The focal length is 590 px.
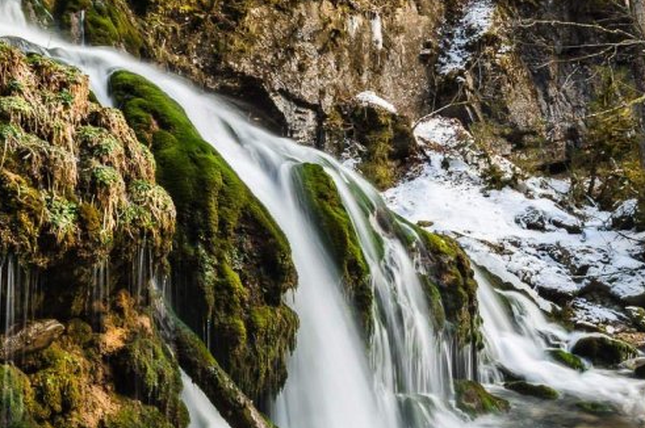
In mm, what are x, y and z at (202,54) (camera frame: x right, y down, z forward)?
(-2725, -3646, 13277)

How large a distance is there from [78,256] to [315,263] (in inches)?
129

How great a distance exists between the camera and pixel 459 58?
18721 mm

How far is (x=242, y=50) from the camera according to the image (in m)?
13.8

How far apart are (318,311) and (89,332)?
2861mm

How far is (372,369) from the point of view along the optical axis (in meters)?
6.45

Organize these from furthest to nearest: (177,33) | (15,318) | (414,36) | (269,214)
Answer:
(414,36) > (177,33) > (269,214) > (15,318)

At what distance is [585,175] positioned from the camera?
1716 cm

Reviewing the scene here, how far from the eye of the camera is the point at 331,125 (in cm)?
1498

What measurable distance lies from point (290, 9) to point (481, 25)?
289 inches

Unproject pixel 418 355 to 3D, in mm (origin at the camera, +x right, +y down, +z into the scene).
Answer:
(1120, 1636, 7058)

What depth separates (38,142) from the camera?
147 inches

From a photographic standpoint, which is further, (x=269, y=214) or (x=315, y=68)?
(x=315, y=68)

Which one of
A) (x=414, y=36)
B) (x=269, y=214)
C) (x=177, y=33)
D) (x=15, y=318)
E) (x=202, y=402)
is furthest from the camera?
(x=414, y=36)

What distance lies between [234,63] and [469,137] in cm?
715

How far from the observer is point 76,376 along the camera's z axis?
354 centimetres

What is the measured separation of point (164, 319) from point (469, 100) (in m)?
15.1

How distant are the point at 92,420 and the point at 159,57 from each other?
9840mm

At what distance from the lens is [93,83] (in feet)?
22.7

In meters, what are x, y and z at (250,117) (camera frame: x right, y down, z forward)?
(-1.73, -2.32, 14.06)

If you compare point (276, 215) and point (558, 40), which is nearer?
point (276, 215)

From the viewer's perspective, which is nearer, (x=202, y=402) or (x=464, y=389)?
(x=202, y=402)

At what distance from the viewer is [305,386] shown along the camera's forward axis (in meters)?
5.72
